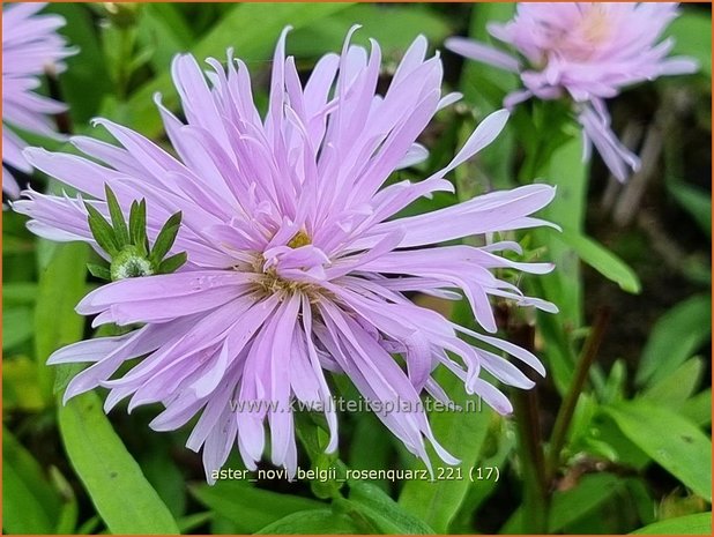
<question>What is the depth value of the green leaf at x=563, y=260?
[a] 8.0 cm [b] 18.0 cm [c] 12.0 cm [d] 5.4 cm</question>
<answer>[b]</answer>
